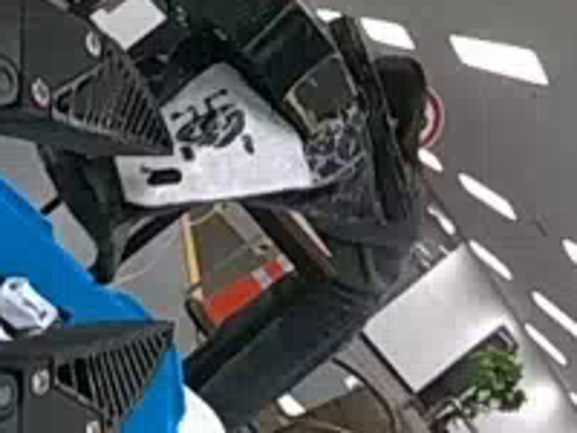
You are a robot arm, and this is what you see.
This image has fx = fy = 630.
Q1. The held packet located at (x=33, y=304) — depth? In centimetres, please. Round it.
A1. 53 centimetres

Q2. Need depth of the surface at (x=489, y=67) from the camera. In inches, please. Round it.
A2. 176 inches

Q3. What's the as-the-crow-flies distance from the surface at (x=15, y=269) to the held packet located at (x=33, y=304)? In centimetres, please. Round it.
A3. 6 centimetres

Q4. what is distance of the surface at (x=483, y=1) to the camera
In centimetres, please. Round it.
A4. 397 centimetres

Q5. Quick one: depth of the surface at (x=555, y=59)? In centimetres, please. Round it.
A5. 363 centimetres

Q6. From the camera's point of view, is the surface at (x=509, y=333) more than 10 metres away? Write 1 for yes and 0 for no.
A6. 0

